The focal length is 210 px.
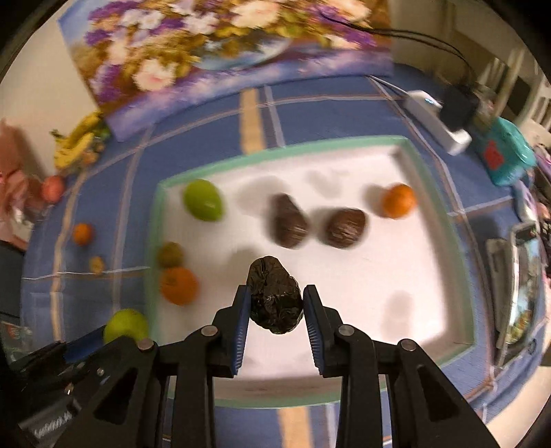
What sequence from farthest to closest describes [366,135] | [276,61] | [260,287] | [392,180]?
[276,61] → [366,135] → [392,180] → [260,287]

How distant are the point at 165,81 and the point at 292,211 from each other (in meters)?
0.332

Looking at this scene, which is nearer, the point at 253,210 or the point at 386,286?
the point at 386,286

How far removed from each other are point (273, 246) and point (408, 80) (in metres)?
0.435

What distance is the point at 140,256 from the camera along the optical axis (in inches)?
9.02

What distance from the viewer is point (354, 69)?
27.1 cm

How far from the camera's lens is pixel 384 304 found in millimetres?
169

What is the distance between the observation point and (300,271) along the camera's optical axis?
19.2 centimetres

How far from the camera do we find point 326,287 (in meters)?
0.184

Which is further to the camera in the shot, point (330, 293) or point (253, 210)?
point (253, 210)

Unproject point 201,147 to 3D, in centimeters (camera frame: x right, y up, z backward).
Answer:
(-10.1, 12.3, -26.5)

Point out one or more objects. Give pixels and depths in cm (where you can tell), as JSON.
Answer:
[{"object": "floral painting", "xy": [224, 52]}, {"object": "white power strip", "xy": [437, 124], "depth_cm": 19.9}, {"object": "teal box", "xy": [506, 155]}, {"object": "dark wrinkled fruit", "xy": [274, 302], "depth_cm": 11.6}, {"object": "tray", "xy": [155, 241], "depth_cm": 20.3}]

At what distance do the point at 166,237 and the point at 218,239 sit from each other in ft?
0.214

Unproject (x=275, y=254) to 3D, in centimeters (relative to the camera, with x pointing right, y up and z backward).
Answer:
(0.1, -1.8, -20.2)

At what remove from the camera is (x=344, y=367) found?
64 millimetres

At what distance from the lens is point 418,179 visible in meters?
0.183

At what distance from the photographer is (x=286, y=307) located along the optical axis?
0.379 feet

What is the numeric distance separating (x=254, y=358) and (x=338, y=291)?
0.099 meters
